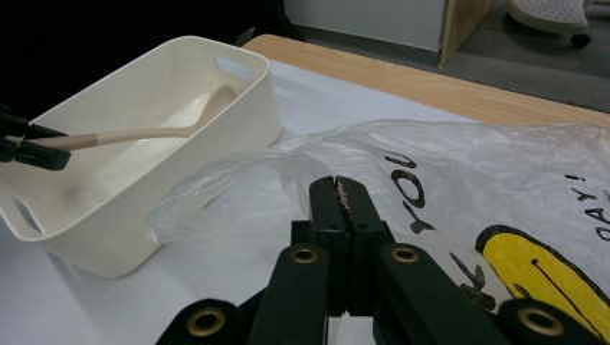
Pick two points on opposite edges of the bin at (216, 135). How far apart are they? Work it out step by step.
Real size: about 27.6 cm
Edge pixels: (33, 242), (241, 49)
Apparent size = sqrt((241 - 33)^2 + (242 - 49)^2) = 284 px
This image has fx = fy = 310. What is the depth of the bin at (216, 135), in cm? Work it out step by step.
Distance = focal length * real size / apparent size = 310 * 27.6 / 284 = 30.1 cm
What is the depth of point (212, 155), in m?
0.31
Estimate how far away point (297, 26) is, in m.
1.83
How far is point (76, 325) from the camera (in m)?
0.28
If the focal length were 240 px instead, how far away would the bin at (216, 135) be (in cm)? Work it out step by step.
Distance = focal length * real size / apparent size = 240 * 27.6 / 284 = 23.3 cm
